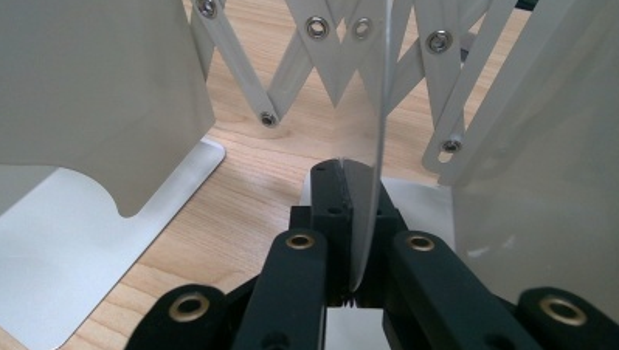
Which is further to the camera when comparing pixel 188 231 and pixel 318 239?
pixel 188 231

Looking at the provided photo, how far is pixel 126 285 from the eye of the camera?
16.6 cm

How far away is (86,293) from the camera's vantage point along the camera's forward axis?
164mm

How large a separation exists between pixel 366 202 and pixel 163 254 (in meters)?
0.14

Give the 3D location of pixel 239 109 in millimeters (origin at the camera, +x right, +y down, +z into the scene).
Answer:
(-49, -46, 239)

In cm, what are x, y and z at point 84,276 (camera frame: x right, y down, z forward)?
(-11.3, 5.1, 16.9)

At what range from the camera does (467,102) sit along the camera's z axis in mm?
242

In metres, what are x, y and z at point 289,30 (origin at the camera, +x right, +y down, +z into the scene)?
(-0.018, -0.126, 0.294)

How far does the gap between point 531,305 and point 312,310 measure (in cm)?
3.7

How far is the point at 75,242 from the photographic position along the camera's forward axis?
0.18m

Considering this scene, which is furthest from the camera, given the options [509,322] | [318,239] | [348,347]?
[348,347]

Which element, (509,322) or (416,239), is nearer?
(509,322)

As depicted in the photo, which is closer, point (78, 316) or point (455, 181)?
point (78, 316)

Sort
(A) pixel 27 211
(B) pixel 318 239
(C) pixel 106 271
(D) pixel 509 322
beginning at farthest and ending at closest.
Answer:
(A) pixel 27 211, (C) pixel 106 271, (B) pixel 318 239, (D) pixel 509 322

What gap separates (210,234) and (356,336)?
9.1 cm

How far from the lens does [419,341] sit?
0.06 m

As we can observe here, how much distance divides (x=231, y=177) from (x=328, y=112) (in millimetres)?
82

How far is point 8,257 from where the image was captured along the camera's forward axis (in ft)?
0.57

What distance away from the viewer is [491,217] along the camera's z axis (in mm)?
162

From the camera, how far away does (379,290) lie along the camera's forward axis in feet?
0.27

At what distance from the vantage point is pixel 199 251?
6.96 inches

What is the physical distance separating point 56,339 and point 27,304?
26 millimetres
